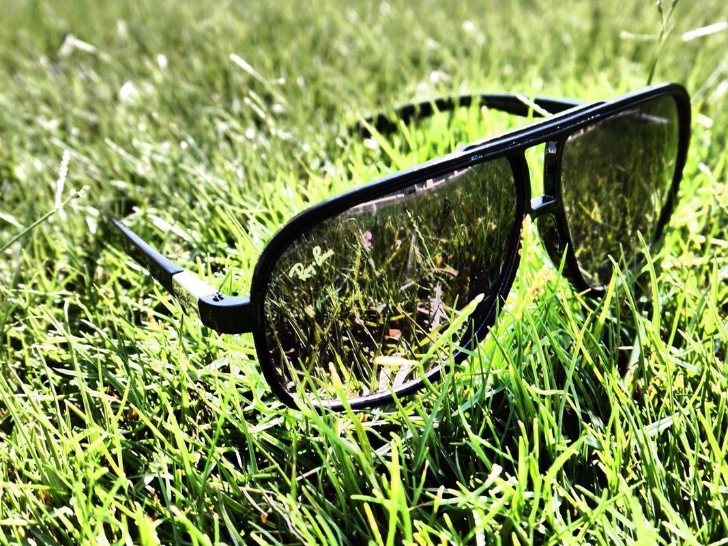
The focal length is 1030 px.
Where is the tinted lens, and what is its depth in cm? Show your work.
Location: (391, 283)
Endpoints: (276, 370), (514, 191)
Apparent size = sqrt((514 - 276)^2 + (370 - 191)^2) = 298 px
Real size ≈ 6.9 cm
Distance from the camera = focal length * real size / apparent size = 1030 * 6.9 / 298 = 23.8 cm
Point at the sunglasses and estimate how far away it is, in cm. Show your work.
Location: (443, 245)
Endpoints: (211, 328), (688, 132)
Apparent size = sqrt((688 - 211)^2 + (328 - 132)^2) = 516 px
Real size ≈ 12.1 cm
Distance from the camera = focal length * real size / apparent size = 1030 * 12.1 / 516 = 24.2 cm
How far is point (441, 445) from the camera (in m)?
0.221
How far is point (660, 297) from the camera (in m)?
0.262
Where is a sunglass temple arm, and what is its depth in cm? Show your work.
Location: (466, 101)
Endpoints: (357, 125), (581, 101)
Apparent size = sqrt((581 - 357)^2 + (125 - 101)^2) = 225 px
Real size ≈ 7.7 cm
Distance from the camera = focal length * real size / apparent size = 1030 * 7.7 / 225 = 35.2 cm
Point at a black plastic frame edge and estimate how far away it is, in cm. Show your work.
Location: (452, 164)
Endpoints: (252, 332), (686, 97)
Apparent size = sqrt((686 - 252)^2 + (332 - 97)^2) = 494 px
Real size ≈ 11.5 cm
Distance from the camera = focal length * real size / apparent size = 1030 * 11.5 / 494 = 24.0 cm
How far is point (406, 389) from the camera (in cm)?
23.6
